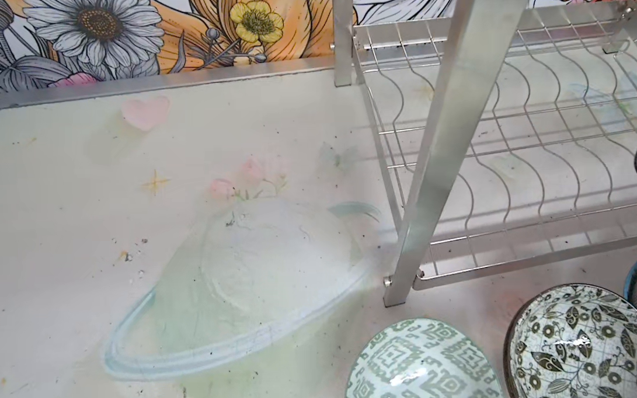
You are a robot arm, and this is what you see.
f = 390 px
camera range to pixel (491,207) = 40.4 centimeters
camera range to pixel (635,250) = 37.0 centimeters
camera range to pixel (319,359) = 35.0 centimeters
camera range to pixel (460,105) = 14.8 centimeters
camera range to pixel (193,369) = 35.7 centimeters
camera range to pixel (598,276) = 36.2 centimeters
